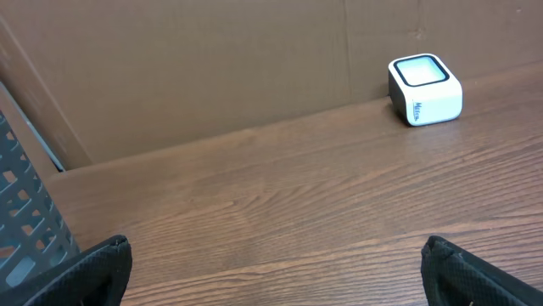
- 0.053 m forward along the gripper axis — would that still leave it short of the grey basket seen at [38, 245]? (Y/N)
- Y
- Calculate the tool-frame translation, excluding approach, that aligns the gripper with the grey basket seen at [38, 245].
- Left by 0.209 m, down by 0.108 m
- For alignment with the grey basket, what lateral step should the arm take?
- Left by 0.209 m
